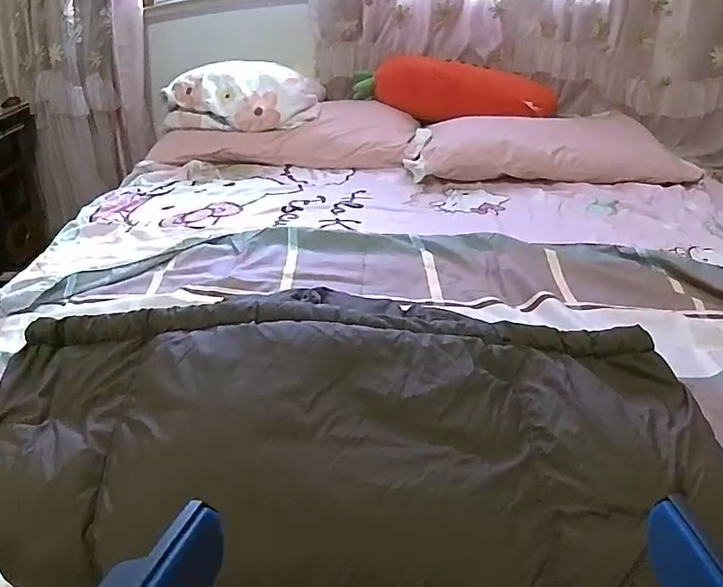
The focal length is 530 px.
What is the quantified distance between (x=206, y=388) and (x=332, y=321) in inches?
4.66

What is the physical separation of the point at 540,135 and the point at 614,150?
216 mm

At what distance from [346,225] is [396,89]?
0.718 meters

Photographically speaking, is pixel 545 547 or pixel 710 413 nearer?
pixel 545 547

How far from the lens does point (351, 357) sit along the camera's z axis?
1.313 feet

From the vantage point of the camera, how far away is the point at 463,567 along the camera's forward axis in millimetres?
304

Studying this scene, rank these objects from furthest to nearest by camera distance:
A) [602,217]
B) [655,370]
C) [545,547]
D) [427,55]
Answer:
[427,55] > [602,217] > [655,370] > [545,547]

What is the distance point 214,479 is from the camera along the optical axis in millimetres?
333

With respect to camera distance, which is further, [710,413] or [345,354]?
[710,413]

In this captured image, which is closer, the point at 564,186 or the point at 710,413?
the point at 710,413

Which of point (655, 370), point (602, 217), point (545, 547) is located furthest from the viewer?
point (602, 217)

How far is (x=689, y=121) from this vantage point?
1.554 meters

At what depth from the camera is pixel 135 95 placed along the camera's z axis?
1827 mm

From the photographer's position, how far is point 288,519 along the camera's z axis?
31.7cm

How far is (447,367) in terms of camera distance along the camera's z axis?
15.99 inches

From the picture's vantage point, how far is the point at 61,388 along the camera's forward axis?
40.9 cm

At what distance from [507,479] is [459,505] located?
4.5cm

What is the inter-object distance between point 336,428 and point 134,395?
16.8 cm

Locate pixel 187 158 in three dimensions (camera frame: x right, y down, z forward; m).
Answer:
(-0.491, -0.384, 1.409)

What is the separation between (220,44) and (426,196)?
3.632ft

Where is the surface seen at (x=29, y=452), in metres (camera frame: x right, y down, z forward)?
(-0.272, 0.115, 0.356)

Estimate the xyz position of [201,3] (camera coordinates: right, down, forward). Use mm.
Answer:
(-610, -1063, 1679)

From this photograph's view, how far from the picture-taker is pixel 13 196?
1.941 metres
